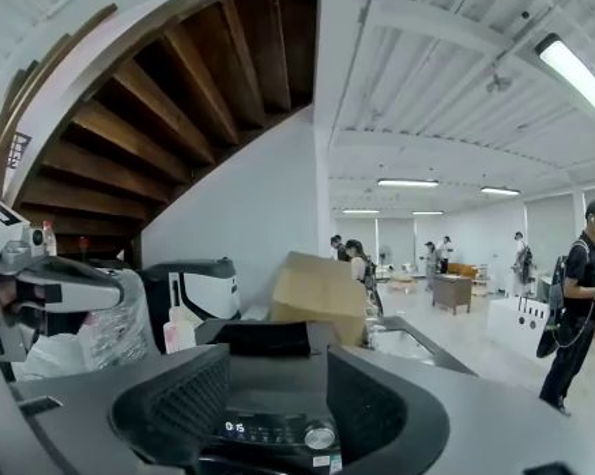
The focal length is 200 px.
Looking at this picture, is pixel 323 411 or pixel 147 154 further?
pixel 147 154

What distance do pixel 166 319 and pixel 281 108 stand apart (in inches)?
75.08

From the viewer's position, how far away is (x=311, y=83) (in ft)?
5.037

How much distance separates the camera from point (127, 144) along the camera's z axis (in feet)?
2.967

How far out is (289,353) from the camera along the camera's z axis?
60.6 cm

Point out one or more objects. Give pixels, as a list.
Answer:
- dial (322, 437)

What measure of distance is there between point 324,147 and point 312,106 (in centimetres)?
57.9

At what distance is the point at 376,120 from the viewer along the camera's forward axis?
2156mm

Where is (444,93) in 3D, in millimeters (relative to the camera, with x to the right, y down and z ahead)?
(1421, -1377, 1528)

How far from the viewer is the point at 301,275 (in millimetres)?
1279

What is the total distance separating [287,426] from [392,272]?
19.595 ft

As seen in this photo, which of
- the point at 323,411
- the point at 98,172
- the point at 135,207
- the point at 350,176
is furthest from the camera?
the point at 350,176

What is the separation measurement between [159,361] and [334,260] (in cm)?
177.6

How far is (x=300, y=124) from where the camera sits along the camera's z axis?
5.909 ft

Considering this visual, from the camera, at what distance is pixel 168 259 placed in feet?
5.738

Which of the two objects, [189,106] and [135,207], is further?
[135,207]

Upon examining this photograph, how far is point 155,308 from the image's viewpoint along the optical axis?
3.870 ft

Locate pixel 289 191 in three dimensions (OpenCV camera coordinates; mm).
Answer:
(-71, -415, 1814)
